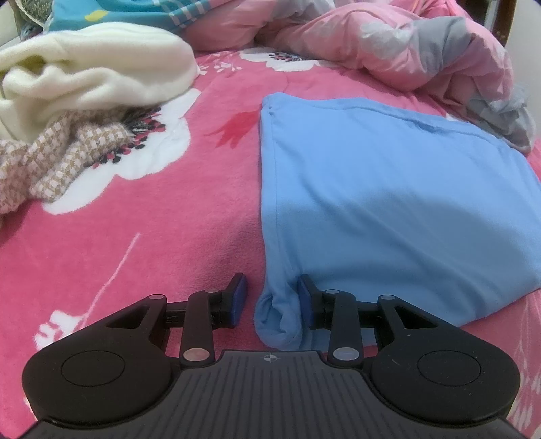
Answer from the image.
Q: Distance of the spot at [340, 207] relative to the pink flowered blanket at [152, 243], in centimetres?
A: 14.3 cm.
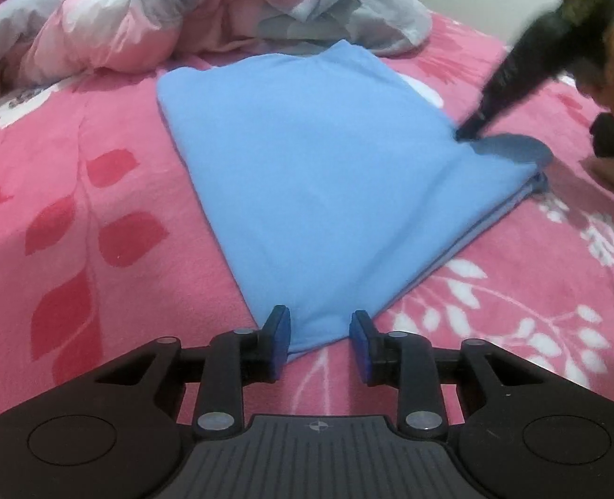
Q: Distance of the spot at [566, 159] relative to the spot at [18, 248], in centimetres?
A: 48.0 cm.
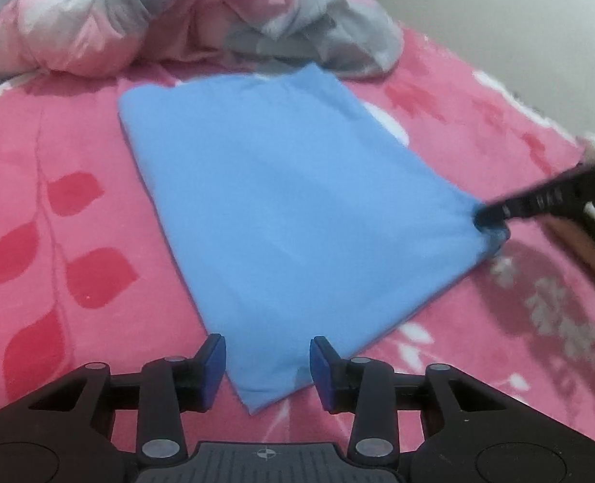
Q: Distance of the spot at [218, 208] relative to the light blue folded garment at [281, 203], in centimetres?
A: 4.4 cm.
